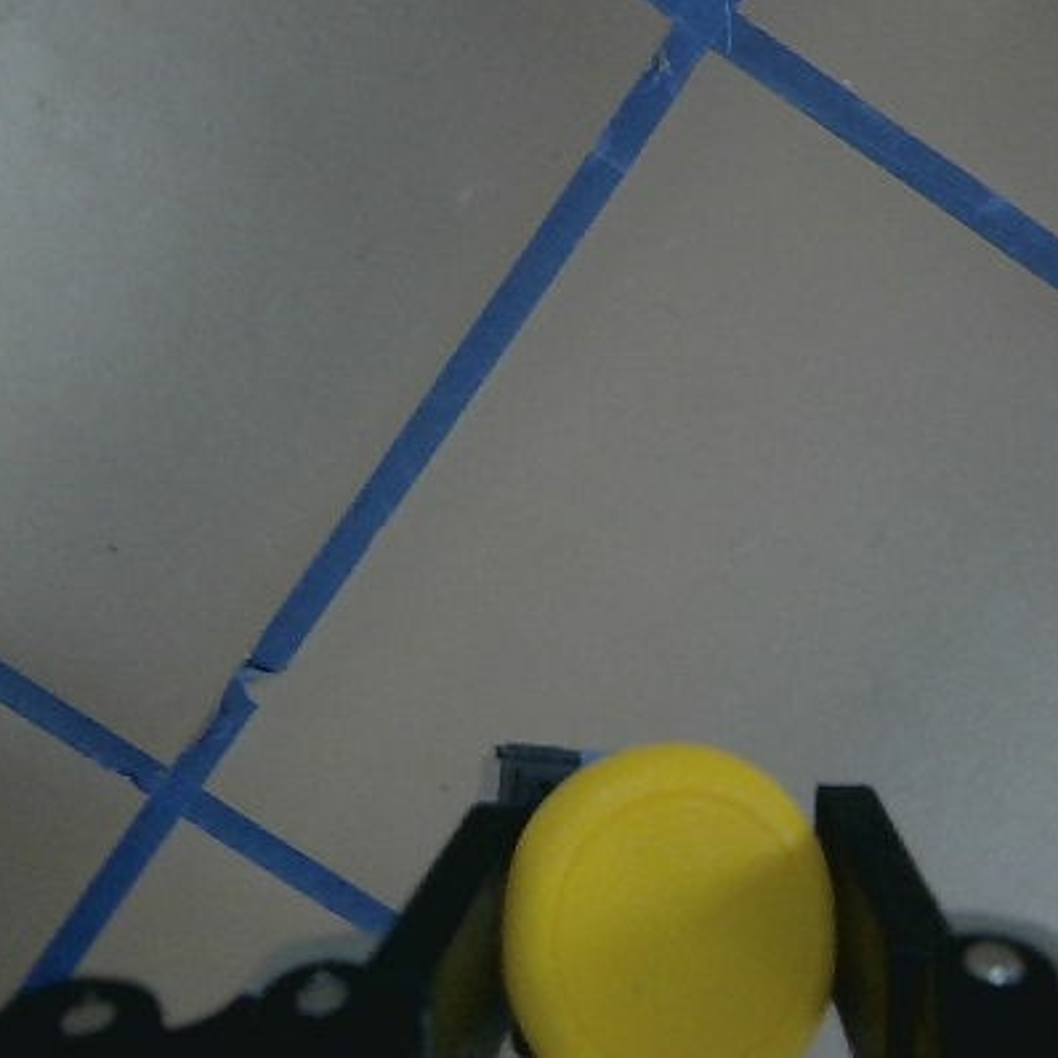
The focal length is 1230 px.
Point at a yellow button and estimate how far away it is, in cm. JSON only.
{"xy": [665, 905], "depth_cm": 13.7}
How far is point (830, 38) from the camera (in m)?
0.286
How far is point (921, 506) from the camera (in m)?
0.305
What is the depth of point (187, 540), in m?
0.315
